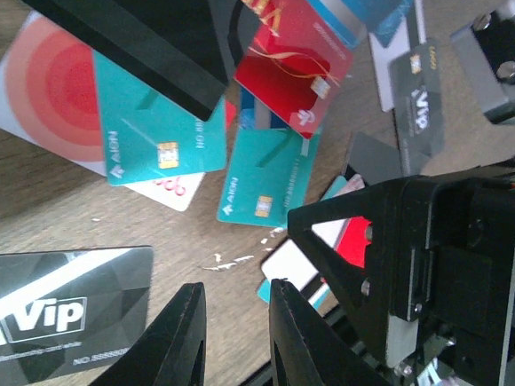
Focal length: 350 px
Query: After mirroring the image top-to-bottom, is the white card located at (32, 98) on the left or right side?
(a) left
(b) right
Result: a
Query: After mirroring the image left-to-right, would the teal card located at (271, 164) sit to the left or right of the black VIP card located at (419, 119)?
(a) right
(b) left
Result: a
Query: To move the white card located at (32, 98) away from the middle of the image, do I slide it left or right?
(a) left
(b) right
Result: a
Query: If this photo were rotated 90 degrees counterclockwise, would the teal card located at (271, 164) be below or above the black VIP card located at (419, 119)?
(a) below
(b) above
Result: a
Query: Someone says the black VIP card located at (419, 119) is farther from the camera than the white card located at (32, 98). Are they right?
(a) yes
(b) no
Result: a
